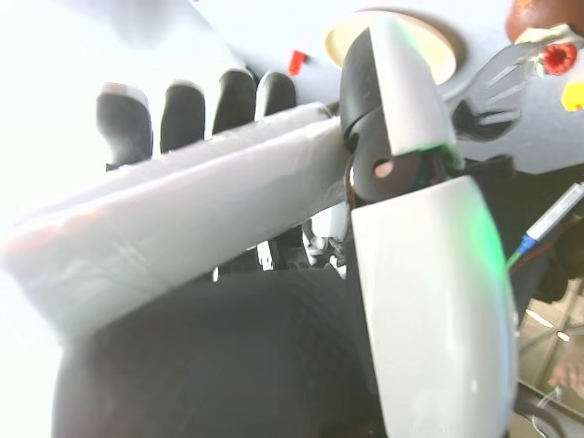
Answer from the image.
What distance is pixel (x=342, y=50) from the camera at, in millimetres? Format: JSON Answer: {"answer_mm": 343}
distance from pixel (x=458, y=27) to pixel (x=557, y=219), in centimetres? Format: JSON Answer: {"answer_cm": 29.0}
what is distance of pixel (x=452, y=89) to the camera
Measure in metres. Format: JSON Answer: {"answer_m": 0.371}
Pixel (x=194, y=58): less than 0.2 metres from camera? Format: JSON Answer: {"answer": false}
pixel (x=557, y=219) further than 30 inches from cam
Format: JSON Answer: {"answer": false}
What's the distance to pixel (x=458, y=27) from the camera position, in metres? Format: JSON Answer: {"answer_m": 0.255}
